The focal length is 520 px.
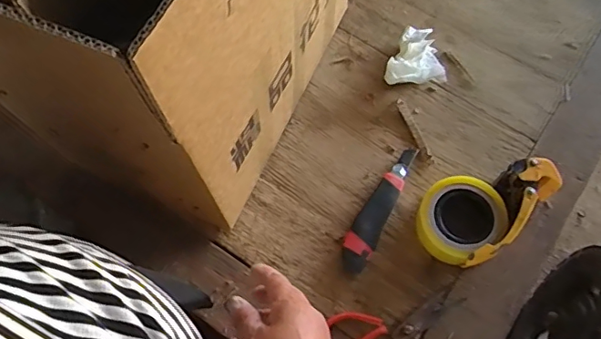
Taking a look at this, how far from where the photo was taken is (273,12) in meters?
0.473

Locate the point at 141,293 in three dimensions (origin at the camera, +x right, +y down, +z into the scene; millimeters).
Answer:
(-97, 76, 320)

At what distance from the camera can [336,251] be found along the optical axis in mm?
684

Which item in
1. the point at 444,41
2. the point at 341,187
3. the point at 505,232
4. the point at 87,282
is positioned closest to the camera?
the point at 87,282

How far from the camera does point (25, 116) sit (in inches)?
21.34

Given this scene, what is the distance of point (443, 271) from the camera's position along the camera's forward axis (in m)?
0.682

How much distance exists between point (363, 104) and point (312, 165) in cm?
12.3

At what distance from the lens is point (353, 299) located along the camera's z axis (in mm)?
662

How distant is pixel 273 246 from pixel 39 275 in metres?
0.432

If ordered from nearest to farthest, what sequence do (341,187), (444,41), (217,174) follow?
(217,174) → (341,187) → (444,41)

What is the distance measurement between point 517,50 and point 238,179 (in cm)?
48.9

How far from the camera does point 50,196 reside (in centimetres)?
74.3

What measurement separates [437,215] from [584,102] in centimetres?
30.6

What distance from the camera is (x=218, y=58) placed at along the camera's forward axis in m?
0.406

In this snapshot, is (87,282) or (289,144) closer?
(87,282)

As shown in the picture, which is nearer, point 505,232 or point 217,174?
point 217,174

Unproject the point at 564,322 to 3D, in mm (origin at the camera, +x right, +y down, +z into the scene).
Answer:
(596, 345, 1183)

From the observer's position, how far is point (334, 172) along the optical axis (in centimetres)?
73.1

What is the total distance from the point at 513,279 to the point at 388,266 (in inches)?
6.25

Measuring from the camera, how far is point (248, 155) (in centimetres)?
60.3

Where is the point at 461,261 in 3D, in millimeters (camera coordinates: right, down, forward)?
(198, 113, 646)

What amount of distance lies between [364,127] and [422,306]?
0.854 feet
